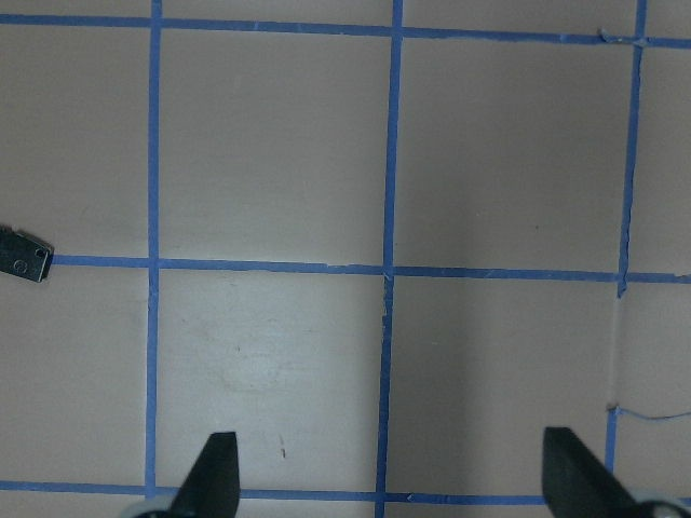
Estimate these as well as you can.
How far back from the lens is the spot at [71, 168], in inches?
That's 19.8 inches.
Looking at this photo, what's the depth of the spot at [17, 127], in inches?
I'd say 19.7 inches.
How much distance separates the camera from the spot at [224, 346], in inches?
Roughly 20.4 inches from the viewpoint.
